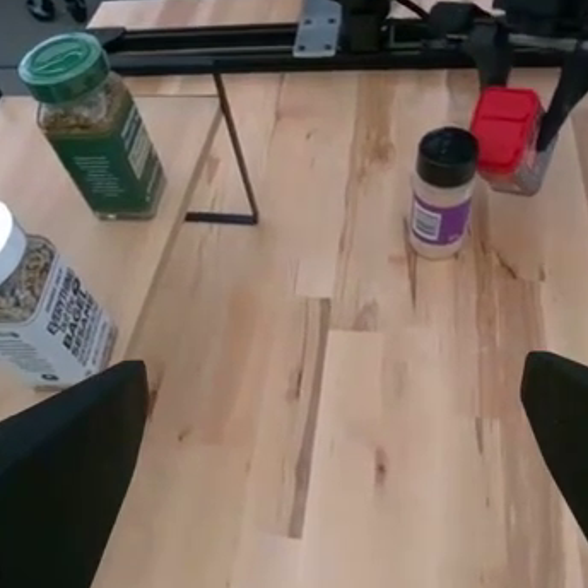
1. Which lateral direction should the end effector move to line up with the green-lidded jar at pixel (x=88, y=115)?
left
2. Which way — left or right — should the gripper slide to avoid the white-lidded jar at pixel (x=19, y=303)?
right
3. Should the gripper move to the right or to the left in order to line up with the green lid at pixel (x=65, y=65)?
left
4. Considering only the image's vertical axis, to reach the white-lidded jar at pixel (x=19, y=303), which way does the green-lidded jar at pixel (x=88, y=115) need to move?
down
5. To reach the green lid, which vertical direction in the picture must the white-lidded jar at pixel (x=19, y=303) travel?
up
